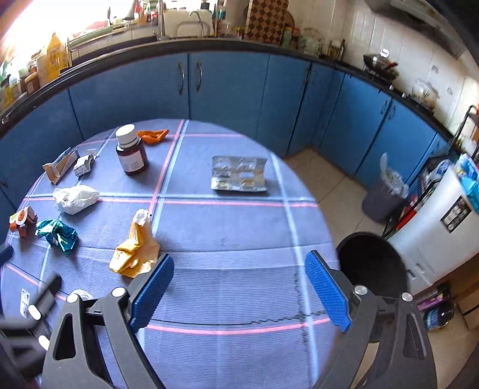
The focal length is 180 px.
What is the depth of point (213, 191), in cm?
24.0
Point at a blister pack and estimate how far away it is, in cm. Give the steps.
Position in the image: (239, 174)
Opposite edges: (211, 172), (264, 175)
Size in the image = √((264 - 211)² + (175 - 172)²) = 53 px
Actual size ≈ 7.3 cm
Depth = focal length × actual size / size in the image = 180 × 7.3 / 53 = 24.8 cm
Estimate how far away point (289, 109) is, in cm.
93.9
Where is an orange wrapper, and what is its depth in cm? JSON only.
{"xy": [153, 135], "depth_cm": 30.0}
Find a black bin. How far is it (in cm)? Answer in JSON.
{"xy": [371, 269], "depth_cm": 33.9}
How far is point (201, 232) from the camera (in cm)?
19.9
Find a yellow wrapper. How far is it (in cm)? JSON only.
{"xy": [135, 251], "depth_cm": 16.0}
